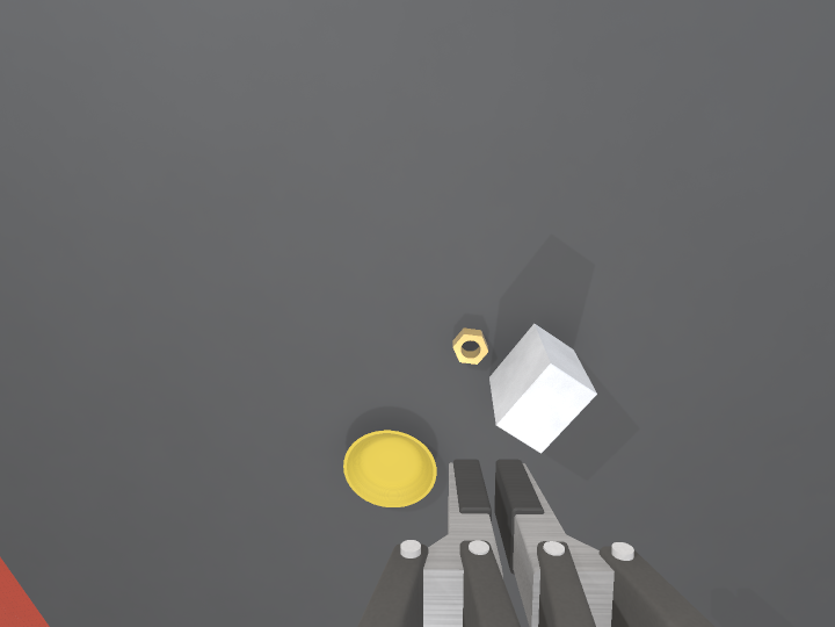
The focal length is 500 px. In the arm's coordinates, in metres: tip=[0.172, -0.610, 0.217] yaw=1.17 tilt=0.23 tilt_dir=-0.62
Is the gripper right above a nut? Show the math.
Nut: pixel (473, 354)
Spot straight below the gripper: (466, 269)
Gap right in the image ~ 0.009 m
Gap up in the image ~ -0.072 m
Image right, in the arm's axes = (cos(yaw), sin(yaw)) = (cos(1.17), sin(1.17)) = (0.390, 0.921)
Image up, in the arm's axes = (-sin(yaw), cos(yaw)) = (-0.921, 0.390)
Move = gap right * image right + gap up * image up = 0.009 * (0.390, 0.921) + (-0.072) * (-0.921, 0.390) = (0.070, -0.020) m
Target = tip + move = (0.172, -0.610) + (0.070, -0.020) = (0.242, -0.630) m
Distance to move = sqrt(0.070**2 + (-0.020)**2) = 0.073 m
Lined up (within 0.02 m)? 0.073 >= 0.02, so no
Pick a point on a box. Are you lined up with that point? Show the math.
Box: pixel (539, 389)
Spot straight below the gripper: (466, 269)
Gap right in the image ~ 0.052 m
Gap up in the image ~ -0.065 m
Image right, in the arm's axes = (cos(yaw), sin(yaw)) = (cos(1.17), sin(1.17)) = (0.390, 0.921)
Image up, in the arm's axes = (-sin(yaw), cos(yaw)) = (-0.921, 0.390)
Move = gap right * image right + gap up * image up = 0.052 * (0.390, 0.921) + (-0.065) * (-0.921, 0.390) = (0.080, 0.023) m
Target = tip + move = (0.172, -0.610) + (0.080, 0.023) = (0.252, -0.587) m
Distance to move = sqrt(0.080**2 + 0.023**2) = 0.083 m
Lined up (within 0.02 m)? 0.083 >= 0.02, so no
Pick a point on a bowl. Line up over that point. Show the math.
Bowl: pixel (390, 468)
Spot straight below the gripper: (466, 269)
Gap right in the image ~ -0.064 m
Gap up in the image ~ -0.194 m
Image right, in the arm's axes = (cos(yaw), sin(yaw)) = (cos(1.17), sin(1.17)) = (0.390, 0.921)
Image up, in the arm's axes = (-sin(yaw), cos(yaw)) = (-0.921, 0.390)
Move = gap right * image right + gap up * image up = -0.064 * (0.390, 0.921) + (-0.194) * (-0.921, 0.390) = (0.154, -0.135) m
Target = tip + move = (0.172, -0.610) + (0.154, -0.135) = (0.326, -0.745) m
Distance to move = sqrt(0.154**2 + (-0.135)**2) = 0.205 m
Lined up before the move (within 0.02 m)? 0.205 >= 0.02, so no
